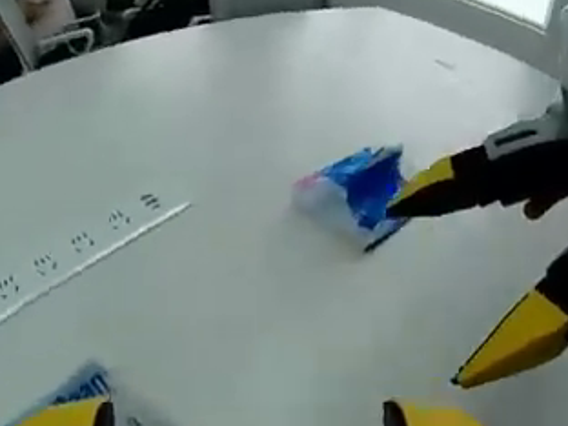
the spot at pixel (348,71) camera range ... 761mm
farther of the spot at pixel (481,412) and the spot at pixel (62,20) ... the spot at pixel (62,20)
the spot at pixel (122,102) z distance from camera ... 574mm
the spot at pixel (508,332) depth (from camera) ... 129mm
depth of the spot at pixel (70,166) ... 431mm
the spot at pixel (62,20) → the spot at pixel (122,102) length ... 1969mm
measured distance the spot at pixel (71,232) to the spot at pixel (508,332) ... 375mm
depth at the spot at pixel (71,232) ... 349mm
